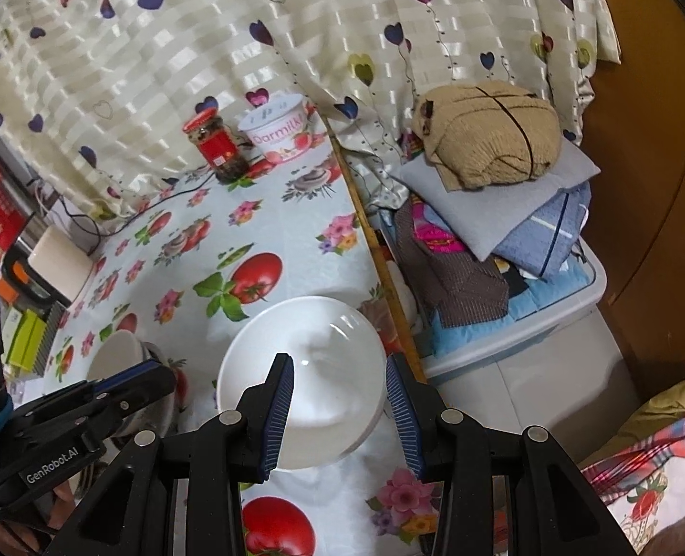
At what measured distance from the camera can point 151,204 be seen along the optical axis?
58.7cm

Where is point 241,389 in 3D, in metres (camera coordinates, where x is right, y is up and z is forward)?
(-0.068, -0.074, 0.178)

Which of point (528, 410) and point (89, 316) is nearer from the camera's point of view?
point (89, 316)

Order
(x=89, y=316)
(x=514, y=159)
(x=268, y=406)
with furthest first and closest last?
(x=89, y=316) → (x=514, y=159) → (x=268, y=406)

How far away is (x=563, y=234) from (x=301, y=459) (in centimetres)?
53.5

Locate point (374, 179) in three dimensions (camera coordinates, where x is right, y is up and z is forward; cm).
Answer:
(7.1, 21.8, 62.2)

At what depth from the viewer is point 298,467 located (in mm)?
129

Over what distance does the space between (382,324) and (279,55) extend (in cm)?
52.1

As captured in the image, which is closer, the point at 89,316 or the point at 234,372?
the point at 234,372

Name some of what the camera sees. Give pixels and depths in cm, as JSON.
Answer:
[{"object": "white bowl", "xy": [302, 383], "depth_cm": 20.0}]

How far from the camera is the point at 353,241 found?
285 millimetres

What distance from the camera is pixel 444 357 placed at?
0.510 metres

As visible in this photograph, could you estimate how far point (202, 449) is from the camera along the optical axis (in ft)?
0.193

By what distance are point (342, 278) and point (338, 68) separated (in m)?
0.453

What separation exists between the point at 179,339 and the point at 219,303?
0.067 metres

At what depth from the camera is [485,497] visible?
0.045 metres

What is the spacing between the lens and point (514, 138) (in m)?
0.371

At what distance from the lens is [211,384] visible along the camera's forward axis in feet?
0.810
